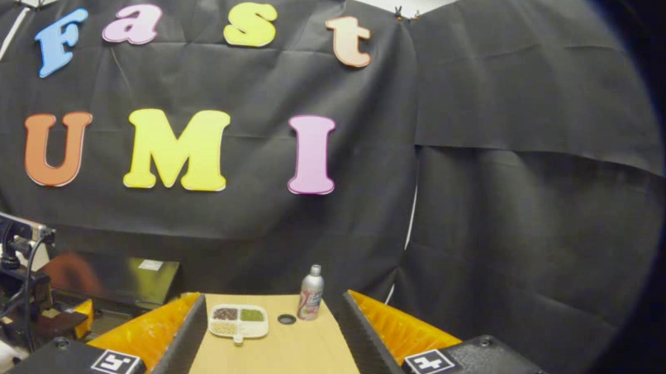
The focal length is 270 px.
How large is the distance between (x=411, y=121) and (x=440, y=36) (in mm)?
453

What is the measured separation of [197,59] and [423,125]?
0.878 meters

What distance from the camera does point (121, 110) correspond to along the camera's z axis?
24.29 inches

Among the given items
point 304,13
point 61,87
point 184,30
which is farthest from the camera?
point 304,13

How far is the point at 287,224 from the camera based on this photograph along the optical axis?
0.889 metres

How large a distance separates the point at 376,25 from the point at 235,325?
53.25 inches

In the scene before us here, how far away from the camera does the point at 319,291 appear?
0.689 m

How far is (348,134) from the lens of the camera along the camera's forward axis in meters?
0.911

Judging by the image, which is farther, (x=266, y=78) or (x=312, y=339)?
(x=266, y=78)

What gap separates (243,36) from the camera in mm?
792

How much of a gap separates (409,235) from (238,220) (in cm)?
66.0

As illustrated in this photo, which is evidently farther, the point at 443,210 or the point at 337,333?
the point at 443,210

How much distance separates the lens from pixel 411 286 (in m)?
0.954

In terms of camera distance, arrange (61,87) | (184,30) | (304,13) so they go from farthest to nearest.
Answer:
(304,13)
(184,30)
(61,87)

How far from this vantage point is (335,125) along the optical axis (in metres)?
0.901

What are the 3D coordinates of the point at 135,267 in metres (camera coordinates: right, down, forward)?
(-0.449, 0.217, 0.467)

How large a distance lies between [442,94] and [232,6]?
0.892 m

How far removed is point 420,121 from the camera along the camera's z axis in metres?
1.000

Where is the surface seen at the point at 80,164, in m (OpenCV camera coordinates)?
(-0.772, -0.092, 0.544)

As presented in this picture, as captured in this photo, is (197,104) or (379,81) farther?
(379,81)

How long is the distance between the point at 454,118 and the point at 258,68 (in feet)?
2.342

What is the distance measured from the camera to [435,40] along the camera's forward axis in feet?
2.928

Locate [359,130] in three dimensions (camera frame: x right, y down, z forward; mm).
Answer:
(100, -228, 943)
